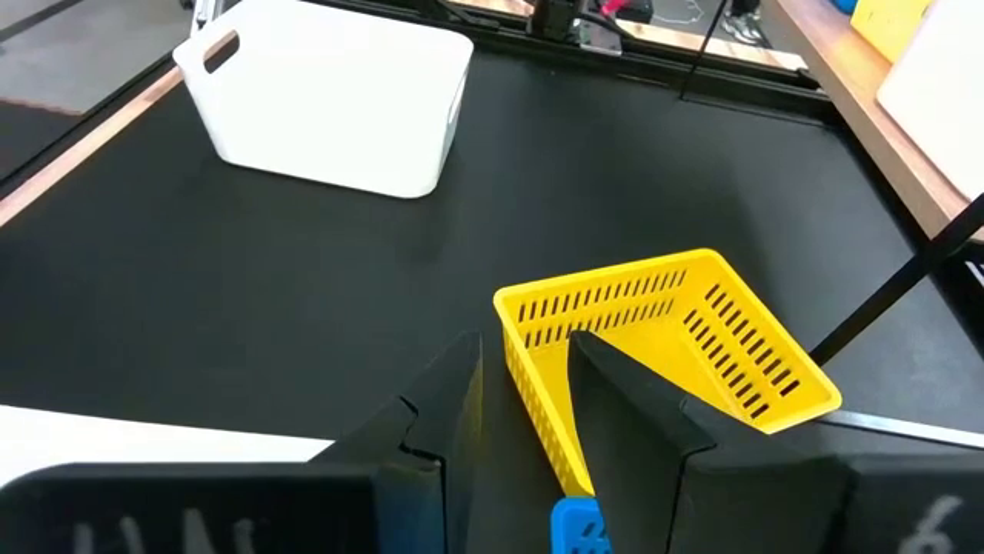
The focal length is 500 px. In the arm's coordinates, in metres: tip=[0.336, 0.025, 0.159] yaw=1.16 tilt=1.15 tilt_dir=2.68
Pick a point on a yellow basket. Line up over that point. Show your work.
Yellow basket: pixel (661, 333)
Going straight down, the gripper lands: below the picture
Error right in the picture ~ 0.124 m
Error up in the picture ~ 0.147 m
Picture right, in the arm's axes = (cos(yaw), sin(yaw)) = (cos(1.16), sin(1.16)) = (0.399, 0.917)
Picture up, in the arm's axes = (-sin(yaw), cos(yaw)) = (-0.917, 0.399)
Move = error right * picture right + error up * picture up = 0.124 * (0.399, 0.917) + 0.147 * (-0.917, 0.399) = (-0.085, 0.172) m
Target = tip + move = (0.336, 0.025) + (-0.085, 0.172) = (0.251, 0.197) m
Length of the move = sqrt((-0.085)**2 + 0.172**2) = 0.192 m
Lined up to begin with (within 0.02 m)? 0.192 >= 0.02, so no
